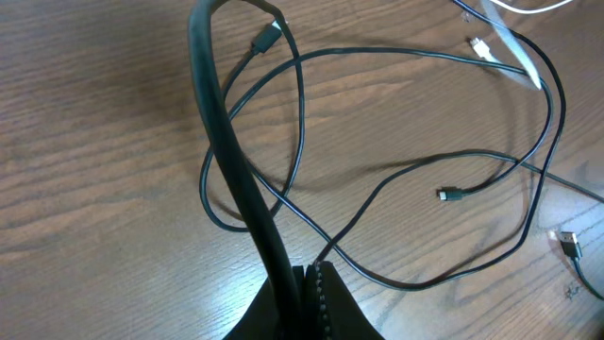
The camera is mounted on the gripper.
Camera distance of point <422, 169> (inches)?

13 in

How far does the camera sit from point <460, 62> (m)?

0.35 m

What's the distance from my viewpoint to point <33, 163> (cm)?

24 cm

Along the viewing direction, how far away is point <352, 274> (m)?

0.29 m

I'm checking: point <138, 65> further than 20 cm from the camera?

Yes

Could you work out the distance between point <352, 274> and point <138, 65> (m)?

0.27 m

